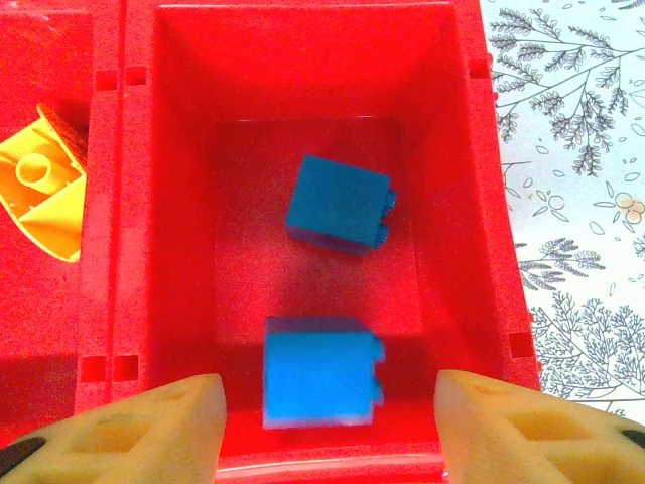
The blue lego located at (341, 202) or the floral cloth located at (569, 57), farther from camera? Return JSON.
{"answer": "floral cloth"}
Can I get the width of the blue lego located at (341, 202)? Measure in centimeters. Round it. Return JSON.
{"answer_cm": 4}
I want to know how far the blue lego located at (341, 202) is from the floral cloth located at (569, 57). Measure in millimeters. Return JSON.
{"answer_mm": 168}
